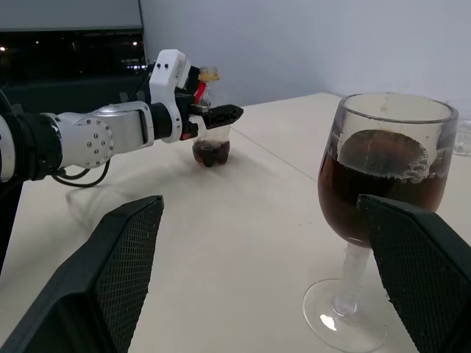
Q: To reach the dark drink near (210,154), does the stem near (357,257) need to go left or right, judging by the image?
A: left
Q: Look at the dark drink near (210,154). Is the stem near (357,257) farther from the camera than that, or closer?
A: closer
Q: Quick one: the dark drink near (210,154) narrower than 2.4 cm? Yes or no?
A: no
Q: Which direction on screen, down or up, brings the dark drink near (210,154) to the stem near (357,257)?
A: down
